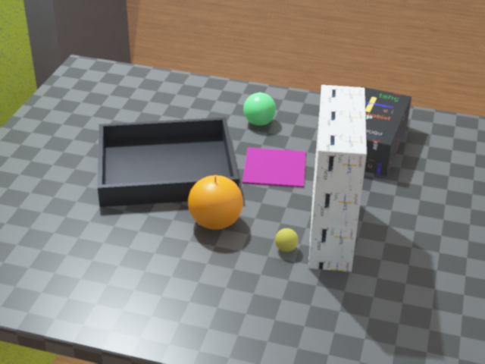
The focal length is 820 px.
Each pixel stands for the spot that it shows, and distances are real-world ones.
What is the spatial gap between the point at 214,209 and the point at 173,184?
0.107 m

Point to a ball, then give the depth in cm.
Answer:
[286,240], 115.2 cm

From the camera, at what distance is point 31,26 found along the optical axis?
260.7 centimetres

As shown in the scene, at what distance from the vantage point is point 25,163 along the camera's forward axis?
1341 millimetres

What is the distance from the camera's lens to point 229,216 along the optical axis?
3.860 ft

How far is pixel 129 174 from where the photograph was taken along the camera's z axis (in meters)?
1.316

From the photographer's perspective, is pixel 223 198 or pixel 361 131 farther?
pixel 223 198

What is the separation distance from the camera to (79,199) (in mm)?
1265

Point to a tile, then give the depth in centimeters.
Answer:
[274,167], 133.5 centimeters

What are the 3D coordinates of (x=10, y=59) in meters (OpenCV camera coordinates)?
(-0.457, -0.241, 1.608)

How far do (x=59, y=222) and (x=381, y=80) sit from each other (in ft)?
7.402

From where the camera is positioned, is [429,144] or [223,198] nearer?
[223,198]

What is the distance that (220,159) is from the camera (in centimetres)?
135.3

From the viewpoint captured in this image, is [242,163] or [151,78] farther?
[151,78]

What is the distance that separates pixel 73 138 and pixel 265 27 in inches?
92.50

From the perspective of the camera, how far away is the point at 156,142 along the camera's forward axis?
4.565 ft

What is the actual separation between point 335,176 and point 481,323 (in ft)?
0.895

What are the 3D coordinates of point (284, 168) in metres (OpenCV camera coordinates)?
(0.069, -0.022, 1.334)

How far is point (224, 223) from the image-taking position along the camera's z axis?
1.181 meters
